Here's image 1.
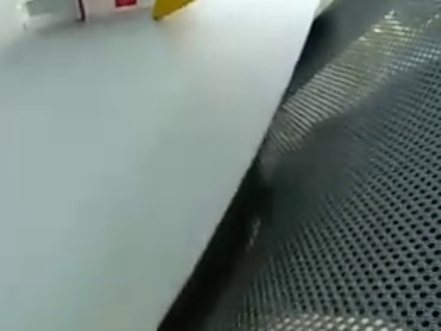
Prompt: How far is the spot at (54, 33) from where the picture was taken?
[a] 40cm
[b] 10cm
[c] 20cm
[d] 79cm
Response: c

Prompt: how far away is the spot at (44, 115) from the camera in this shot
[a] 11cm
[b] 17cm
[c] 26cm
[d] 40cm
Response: b

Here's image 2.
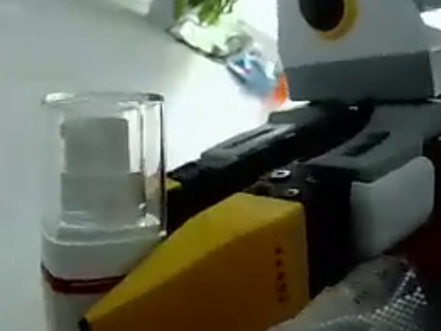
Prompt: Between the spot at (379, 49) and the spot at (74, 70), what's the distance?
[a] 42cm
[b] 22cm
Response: a

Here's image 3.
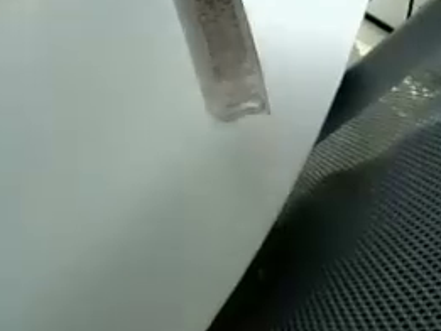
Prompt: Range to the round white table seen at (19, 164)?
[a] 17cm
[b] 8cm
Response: a

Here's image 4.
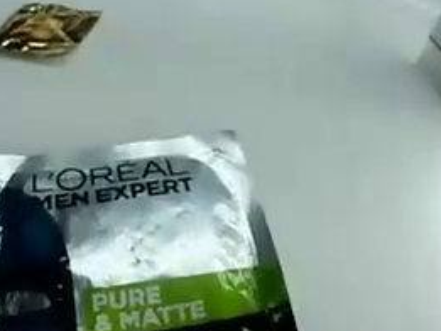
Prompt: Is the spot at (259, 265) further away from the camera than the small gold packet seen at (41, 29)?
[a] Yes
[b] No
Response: b

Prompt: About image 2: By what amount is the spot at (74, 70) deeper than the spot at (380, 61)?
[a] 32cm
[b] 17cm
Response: a

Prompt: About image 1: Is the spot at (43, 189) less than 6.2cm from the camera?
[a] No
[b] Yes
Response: a

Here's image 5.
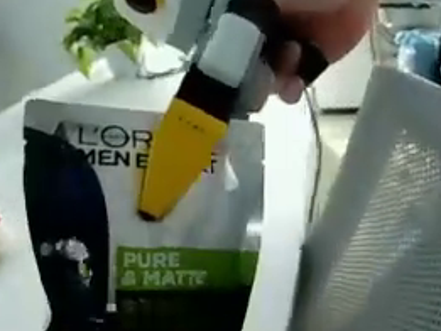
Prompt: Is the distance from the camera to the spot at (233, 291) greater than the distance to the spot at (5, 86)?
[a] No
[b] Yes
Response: a

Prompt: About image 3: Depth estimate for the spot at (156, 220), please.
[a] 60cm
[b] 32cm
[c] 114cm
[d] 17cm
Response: d

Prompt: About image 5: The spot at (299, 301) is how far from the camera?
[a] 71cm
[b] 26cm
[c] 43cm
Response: b

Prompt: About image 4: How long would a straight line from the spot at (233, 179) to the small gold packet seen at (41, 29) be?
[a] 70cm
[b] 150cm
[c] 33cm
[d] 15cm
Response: d

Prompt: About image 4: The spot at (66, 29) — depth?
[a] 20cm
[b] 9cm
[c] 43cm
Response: a

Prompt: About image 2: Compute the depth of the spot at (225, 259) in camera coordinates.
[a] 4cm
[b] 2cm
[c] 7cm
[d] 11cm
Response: c

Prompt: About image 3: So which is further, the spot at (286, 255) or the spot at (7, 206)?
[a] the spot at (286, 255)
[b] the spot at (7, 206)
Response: a

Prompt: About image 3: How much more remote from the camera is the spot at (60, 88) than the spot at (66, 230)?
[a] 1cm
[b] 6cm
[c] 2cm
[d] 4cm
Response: b

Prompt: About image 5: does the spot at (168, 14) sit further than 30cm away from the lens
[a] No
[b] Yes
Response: a

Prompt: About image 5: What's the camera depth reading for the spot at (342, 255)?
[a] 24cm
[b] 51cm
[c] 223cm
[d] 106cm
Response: a

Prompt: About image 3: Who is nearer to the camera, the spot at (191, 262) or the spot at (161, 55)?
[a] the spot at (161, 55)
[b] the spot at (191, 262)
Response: b

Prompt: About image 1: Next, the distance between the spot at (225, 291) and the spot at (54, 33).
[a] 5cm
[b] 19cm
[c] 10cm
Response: b

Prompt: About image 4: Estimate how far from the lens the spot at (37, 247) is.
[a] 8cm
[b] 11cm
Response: b

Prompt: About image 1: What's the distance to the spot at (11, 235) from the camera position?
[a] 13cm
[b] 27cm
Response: a

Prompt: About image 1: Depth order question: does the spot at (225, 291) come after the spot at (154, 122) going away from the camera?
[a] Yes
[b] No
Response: b

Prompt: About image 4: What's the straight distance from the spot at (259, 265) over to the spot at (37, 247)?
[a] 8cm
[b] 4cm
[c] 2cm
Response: a

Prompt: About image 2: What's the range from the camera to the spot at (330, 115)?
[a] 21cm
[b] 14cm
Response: b

